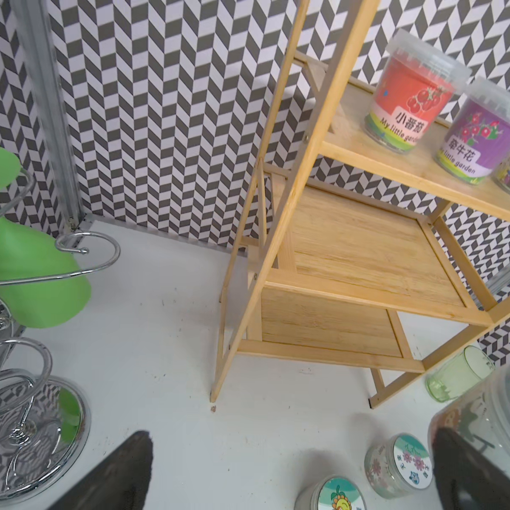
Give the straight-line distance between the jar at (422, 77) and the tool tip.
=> Distance is 9.5 inches.
